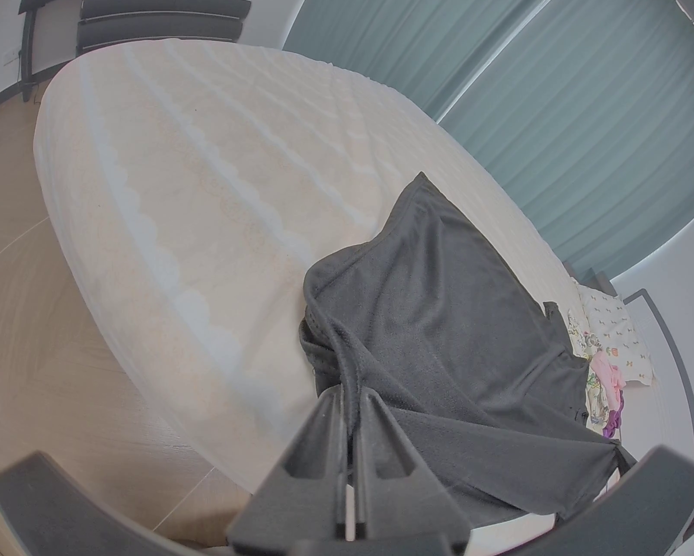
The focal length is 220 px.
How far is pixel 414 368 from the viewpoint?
140 millimetres

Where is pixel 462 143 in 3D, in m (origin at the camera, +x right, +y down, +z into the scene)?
(0.787, -0.922, 1.289)

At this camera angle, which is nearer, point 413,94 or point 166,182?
point 166,182

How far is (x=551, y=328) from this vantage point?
29.4cm

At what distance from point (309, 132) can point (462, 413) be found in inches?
13.05

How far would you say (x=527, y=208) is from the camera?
128.1 centimetres

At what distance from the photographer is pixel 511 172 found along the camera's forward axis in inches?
47.84

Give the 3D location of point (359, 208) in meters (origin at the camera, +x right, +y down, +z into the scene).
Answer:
(0.012, -0.068, 0.214)

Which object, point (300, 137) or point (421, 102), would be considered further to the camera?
point (421, 102)

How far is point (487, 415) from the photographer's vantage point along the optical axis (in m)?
0.15

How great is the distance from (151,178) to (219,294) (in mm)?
103

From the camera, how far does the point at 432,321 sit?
172 mm

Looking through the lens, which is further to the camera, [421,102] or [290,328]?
[421,102]

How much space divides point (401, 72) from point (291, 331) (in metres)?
1.86

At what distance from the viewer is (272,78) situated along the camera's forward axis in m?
0.31

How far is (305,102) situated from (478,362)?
1.393ft

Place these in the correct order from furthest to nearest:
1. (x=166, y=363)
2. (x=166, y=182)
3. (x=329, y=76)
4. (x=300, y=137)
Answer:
(x=329, y=76) > (x=300, y=137) > (x=166, y=182) > (x=166, y=363)

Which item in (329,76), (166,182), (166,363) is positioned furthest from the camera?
(329,76)

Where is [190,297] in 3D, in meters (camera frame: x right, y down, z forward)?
(-0.083, 0.010, 0.104)

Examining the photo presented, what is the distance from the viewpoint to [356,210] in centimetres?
21.0

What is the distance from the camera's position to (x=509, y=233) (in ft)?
1.72

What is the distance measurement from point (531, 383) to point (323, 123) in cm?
43.1

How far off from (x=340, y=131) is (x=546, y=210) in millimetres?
1694
